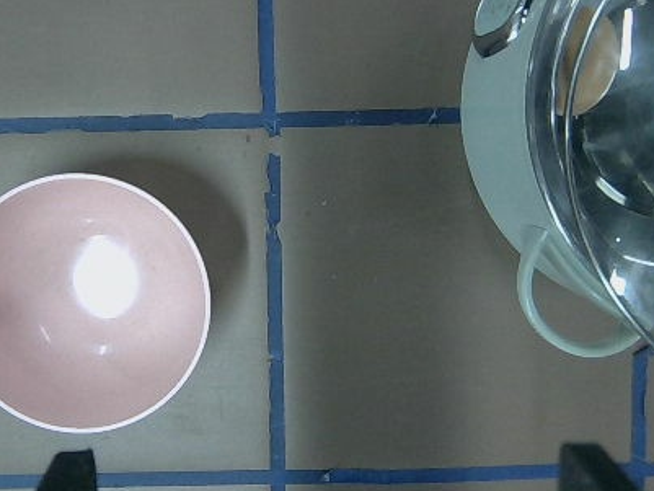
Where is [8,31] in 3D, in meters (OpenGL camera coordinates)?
(-0.202, 0.136, -0.460)

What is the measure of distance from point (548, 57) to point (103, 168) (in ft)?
0.911

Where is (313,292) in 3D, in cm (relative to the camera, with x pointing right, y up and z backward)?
(-0.9, -3.1, -50.0)

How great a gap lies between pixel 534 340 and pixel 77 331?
29.8 cm

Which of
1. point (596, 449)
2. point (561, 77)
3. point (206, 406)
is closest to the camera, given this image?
point (596, 449)

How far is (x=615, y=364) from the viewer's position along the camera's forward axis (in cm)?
52.1

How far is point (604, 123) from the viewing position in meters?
0.459

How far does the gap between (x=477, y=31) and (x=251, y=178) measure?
166 mm

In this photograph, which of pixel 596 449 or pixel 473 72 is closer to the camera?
pixel 596 449

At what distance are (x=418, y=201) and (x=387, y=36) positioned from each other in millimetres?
107

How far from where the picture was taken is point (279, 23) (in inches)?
18.58

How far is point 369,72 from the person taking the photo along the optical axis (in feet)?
1.577

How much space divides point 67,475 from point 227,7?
1.266 ft

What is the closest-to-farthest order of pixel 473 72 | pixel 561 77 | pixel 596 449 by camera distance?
pixel 596 449
pixel 561 77
pixel 473 72

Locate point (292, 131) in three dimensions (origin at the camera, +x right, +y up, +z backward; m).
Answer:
(-0.022, 0.073, -0.483)

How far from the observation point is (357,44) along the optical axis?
47.8 cm

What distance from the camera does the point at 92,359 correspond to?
0.477m

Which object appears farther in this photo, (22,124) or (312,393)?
(312,393)

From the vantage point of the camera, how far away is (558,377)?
520 millimetres

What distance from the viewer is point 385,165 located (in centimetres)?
49.1

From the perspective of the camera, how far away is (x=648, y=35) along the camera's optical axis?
45.2 cm

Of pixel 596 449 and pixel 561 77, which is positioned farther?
pixel 561 77

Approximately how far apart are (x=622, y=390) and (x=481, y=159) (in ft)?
0.660
